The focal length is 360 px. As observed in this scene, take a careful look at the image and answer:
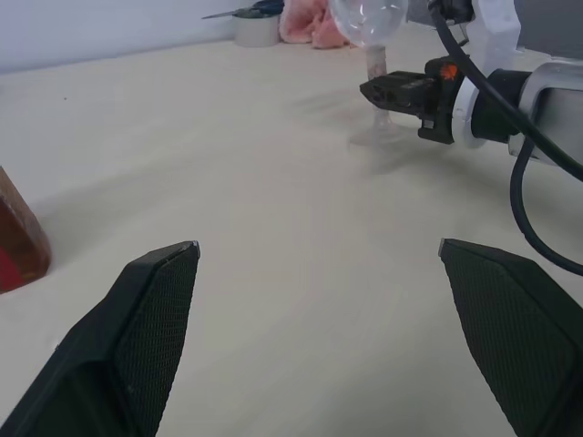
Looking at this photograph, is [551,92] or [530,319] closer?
[530,319]

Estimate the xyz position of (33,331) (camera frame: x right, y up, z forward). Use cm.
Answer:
(-14.4, -6.2, 19.7)

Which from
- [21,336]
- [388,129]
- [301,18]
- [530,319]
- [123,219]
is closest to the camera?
[530,319]

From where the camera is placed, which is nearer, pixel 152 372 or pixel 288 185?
pixel 152 372

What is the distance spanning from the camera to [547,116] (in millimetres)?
208

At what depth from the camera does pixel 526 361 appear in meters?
0.067

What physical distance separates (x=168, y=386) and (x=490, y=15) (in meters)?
0.260

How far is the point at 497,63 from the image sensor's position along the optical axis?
0.233 m

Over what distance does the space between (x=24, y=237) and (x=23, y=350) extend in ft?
0.210

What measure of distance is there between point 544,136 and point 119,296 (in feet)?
0.730

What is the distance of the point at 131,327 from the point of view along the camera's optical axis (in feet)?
0.203

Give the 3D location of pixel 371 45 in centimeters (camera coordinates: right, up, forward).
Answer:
(6.3, 14.1, 28.7)

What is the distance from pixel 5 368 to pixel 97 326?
0.571 feet

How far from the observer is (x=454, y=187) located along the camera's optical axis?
0.979 ft

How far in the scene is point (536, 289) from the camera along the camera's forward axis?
6.9 cm

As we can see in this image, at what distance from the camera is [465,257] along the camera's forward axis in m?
0.090

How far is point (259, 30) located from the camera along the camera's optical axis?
0.598 m

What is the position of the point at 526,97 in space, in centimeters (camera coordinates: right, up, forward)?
(13.8, 7.3, 20.9)

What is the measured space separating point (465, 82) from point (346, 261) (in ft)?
0.459

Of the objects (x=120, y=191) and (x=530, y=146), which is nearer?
(x=530, y=146)

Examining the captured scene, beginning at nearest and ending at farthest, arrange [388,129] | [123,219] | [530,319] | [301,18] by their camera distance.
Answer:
[530,319]
[123,219]
[388,129]
[301,18]

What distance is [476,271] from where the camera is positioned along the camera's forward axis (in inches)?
3.35

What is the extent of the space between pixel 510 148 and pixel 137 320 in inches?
9.77
